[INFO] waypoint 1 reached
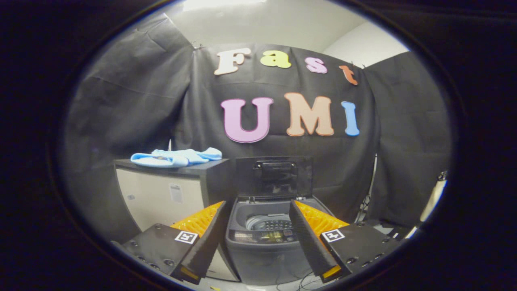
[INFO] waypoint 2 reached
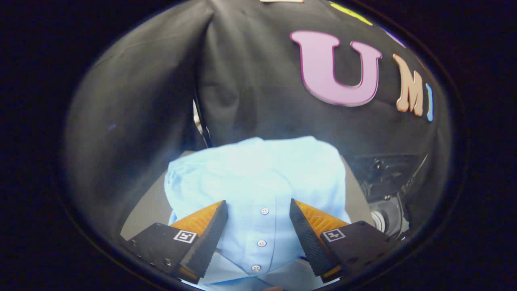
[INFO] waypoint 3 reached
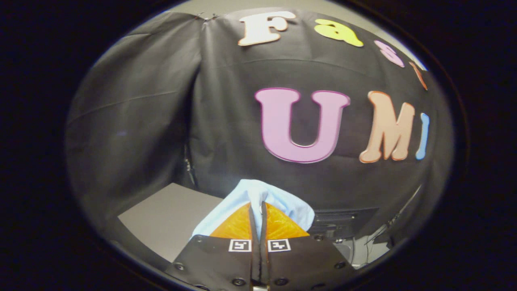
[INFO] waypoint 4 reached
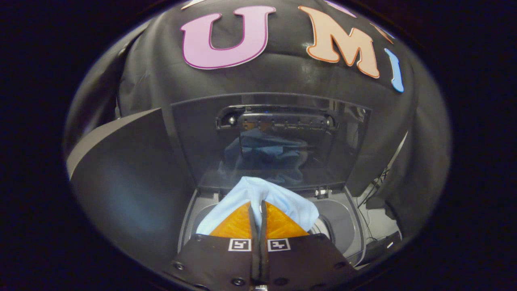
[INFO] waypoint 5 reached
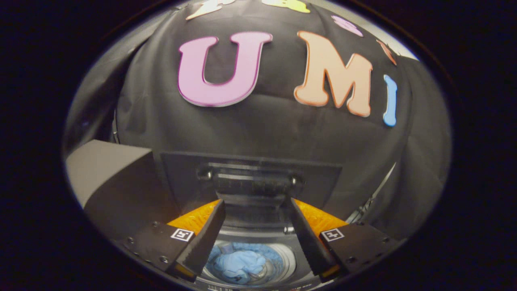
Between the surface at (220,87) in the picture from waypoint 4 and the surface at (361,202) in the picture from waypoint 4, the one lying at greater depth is the surface at (361,202) in the picture from waypoint 4.
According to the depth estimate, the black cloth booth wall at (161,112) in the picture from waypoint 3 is 0.39 m from the camera.
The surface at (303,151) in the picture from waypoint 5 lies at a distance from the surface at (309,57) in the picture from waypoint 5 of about 0.36 m.
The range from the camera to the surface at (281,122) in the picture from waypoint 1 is 0.79 m.
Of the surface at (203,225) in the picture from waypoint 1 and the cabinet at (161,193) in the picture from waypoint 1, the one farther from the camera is the cabinet at (161,193) in the picture from waypoint 1.
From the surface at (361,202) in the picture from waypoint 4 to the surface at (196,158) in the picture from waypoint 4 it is 1.49 m.
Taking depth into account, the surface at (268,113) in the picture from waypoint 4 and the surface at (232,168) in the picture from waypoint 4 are 0.13 m apart.
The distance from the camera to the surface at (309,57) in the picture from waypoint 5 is 0.29 m.
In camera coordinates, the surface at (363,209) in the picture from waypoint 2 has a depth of 0.14 m.
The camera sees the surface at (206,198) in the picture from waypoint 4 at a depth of 0.27 m.
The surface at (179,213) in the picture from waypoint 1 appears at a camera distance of 0.27 m.
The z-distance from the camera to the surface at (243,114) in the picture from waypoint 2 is 0.48 m.
